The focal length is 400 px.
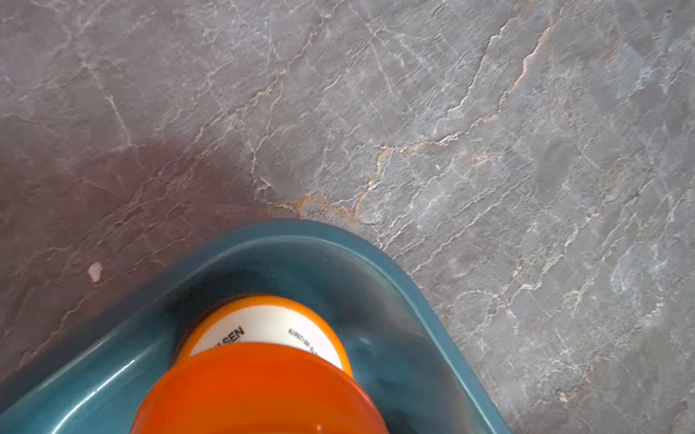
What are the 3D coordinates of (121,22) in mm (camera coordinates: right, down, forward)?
(-100, -81, 165)

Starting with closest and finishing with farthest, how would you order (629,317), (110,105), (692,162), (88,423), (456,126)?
(88,423)
(110,105)
(456,126)
(629,317)
(692,162)

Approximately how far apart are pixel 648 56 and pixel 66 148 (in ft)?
1.063

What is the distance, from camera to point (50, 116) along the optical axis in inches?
5.82

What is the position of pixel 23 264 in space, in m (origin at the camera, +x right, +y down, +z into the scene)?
(-0.128, 0.017, 0.136)

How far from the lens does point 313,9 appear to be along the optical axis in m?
0.203

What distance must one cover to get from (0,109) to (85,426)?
12.4 cm

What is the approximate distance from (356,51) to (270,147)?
6.5cm

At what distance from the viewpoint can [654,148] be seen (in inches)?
10.87

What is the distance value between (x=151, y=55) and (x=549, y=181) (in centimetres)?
21.1

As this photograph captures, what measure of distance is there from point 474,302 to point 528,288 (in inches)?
1.29

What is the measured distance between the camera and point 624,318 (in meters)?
0.249

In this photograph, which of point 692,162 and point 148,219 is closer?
point 148,219

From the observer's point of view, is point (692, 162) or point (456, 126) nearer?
point (456, 126)

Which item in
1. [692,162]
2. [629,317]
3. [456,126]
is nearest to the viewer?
[456,126]

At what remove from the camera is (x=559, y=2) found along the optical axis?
26.5 cm

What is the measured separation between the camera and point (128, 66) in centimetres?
16.4

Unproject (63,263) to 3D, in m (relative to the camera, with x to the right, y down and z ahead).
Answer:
(-0.114, 0.017, 0.141)

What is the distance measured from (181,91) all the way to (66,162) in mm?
57

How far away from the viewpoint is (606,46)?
0.896 feet

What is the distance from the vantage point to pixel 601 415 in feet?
0.768

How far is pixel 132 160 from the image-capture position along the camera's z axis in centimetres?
15.9

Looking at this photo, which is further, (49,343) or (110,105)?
(110,105)
